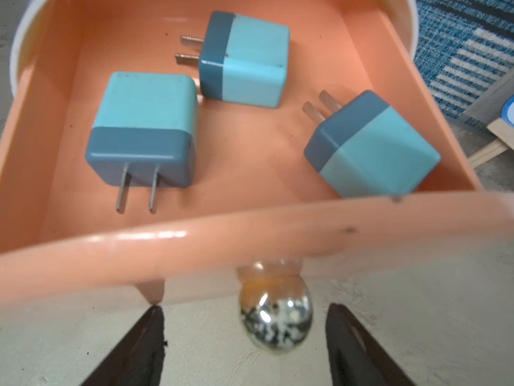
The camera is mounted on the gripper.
In the plane normal to the approach direction, the tool must move to align with the blue plug at pixel (240,62) by 0.00 m left and 0.08 m up.
Looking through the camera, the blue plug at pixel (240,62) is about 0.12 m away.
